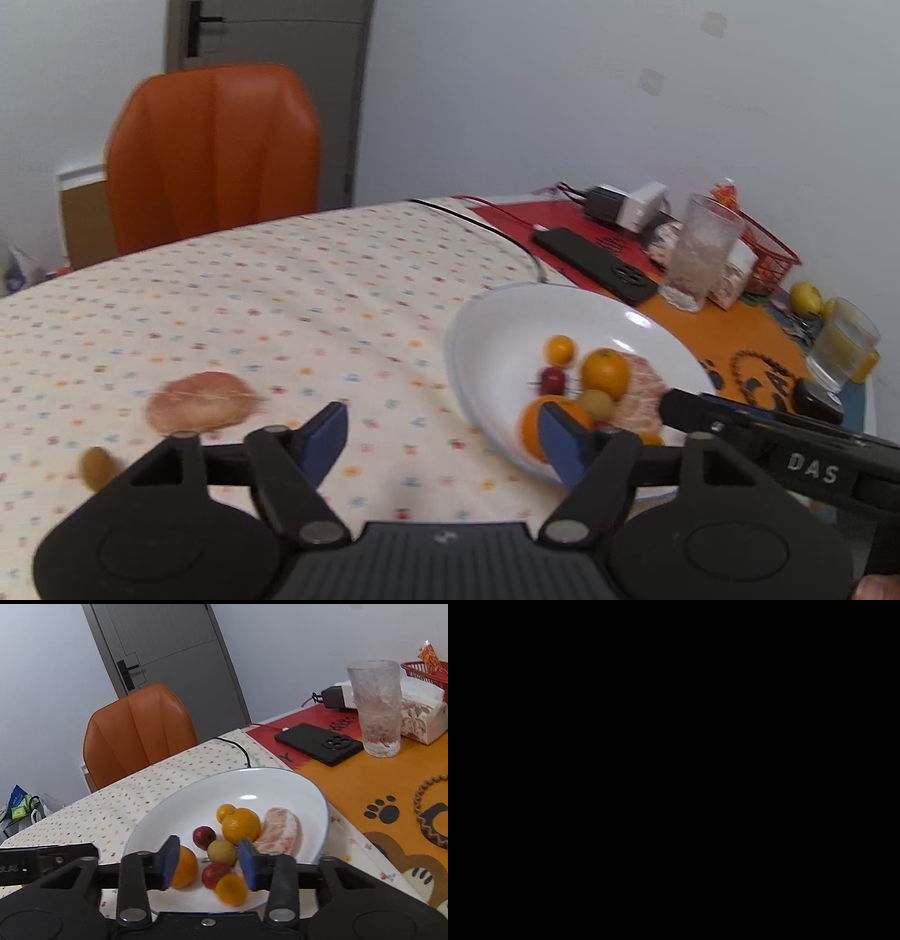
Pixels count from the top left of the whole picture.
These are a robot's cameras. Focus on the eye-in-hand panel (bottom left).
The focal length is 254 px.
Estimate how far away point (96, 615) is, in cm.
143.3
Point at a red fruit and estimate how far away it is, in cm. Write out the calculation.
Location: (213, 875)
Opposite edges: (203, 885), (223, 863)
Apparent span = √((223 − 203)² + (885 − 863)²) = 30 px
True span ≈ 2.5 cm
Depth = focal length × true span / apparent span = 254 × 2.5 / 30 = 21.2 cm
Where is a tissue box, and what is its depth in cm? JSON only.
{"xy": [422, 717], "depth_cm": 25.7}
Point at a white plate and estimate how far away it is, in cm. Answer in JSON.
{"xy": [272, 778], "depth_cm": 28.6}
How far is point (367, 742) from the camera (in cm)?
30.9
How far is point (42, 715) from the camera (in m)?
1.618
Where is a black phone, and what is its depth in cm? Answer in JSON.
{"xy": [320, 744], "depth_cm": 36.9}
